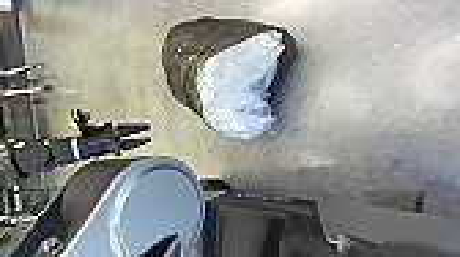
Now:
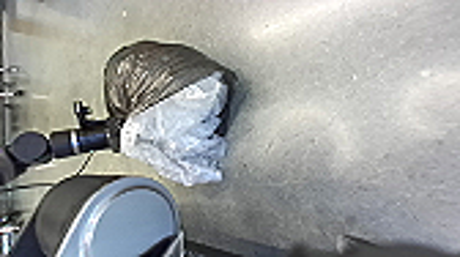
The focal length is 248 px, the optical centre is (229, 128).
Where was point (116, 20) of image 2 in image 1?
[153, 10]
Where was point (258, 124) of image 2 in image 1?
[307, 93]
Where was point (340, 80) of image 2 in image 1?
[384, 49]
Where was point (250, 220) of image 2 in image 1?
[302, 175]
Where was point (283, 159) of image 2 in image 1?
[332, 121]
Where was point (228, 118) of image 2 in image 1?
[278, 90]
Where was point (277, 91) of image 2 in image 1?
[324, 63]
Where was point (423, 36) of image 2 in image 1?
[457, 7]
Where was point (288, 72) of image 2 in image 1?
[334, 46]
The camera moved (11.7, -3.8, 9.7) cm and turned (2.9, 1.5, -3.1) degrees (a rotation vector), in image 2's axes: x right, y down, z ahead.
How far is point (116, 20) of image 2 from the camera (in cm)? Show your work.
Match in image 1: (153, 10)
Lens distortion: small
With the camera's turn undone = (153, 10) rotated by (-2.9, -1.5, 3.1) degrees = (154, 20)
Disparity in x = 154 - 116 = 38 px
Pixels from centre = 154 - 229 = -75 px
Depth = (focal length * move right - pixels from centre * move ahead) / disparity = (248 * 11.7 - (-75) * 9.7) / 38 = (2901.6 - (-727.5)) / 38 = 3629.1 / 38 = 95.5 cm
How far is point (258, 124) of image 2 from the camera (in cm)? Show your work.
Match in image 1: (307, 93)
Lens distortion: small
With the camera's turn undone = (307, 93) rotated by (-2.9, -1.5, 3.1) degrees = (301, 110)
Disparity in x = 301 - 258 = 43 px
Pixels from centre = 301 - 229 = 72 px
Depth = (focal length * move right - pixels from centre * move ahead) / disparity = (248 * 11.7 - 72 * 9.7) / 43 = (2901.6 - 698.4) / 43 = 2203.2 / 43 = 51.2 cm
